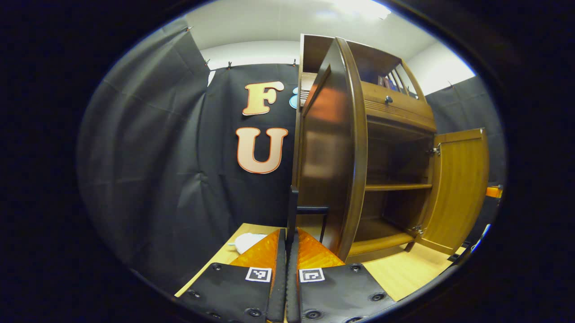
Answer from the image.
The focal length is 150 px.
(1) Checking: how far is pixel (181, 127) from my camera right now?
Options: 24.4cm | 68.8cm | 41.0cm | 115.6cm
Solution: 68.8cm
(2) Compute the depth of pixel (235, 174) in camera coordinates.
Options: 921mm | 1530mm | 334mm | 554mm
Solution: 921mm
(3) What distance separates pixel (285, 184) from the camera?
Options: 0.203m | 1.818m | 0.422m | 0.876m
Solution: 0.876m
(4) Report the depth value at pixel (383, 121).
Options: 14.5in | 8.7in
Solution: 14.5in
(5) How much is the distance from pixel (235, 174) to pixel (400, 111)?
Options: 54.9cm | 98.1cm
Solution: 98.1cm
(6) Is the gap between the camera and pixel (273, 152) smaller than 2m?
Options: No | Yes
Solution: Yes
